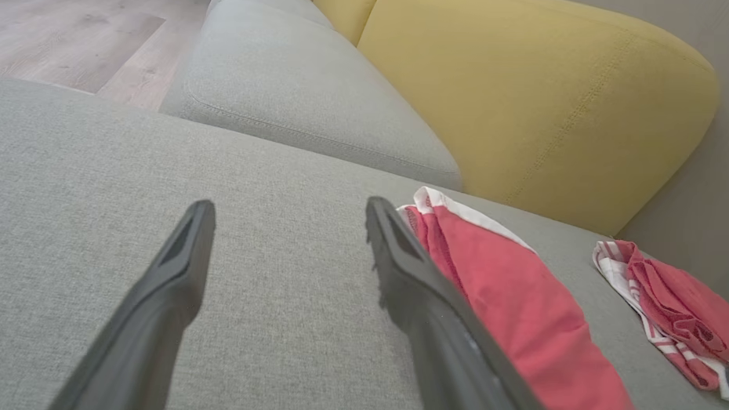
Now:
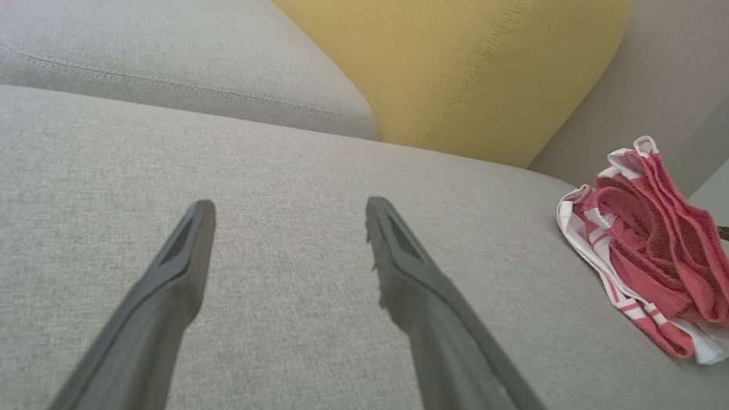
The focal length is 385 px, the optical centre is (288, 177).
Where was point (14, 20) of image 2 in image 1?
[197, 79]
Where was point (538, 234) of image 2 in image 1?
[592, 279]
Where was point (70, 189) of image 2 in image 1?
[261, 188]
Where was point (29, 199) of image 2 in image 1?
[241, 190]
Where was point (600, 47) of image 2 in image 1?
[686, 129]
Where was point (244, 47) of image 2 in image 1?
[354, 108]
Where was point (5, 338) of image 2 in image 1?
[245, 251]
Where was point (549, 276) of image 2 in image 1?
[591, 307]
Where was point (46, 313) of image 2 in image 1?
[260, 245]
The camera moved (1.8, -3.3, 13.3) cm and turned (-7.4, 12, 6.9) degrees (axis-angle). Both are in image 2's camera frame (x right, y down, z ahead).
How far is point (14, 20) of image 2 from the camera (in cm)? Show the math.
In image 1: (197, 79)
Lens distortion: too large to triangulate
Depth ≈ 44.4 cm
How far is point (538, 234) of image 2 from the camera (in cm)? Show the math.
In image 1: (592, 279)
Lens distortion: too large to triangulate
Depth ≈ 34.6 cm
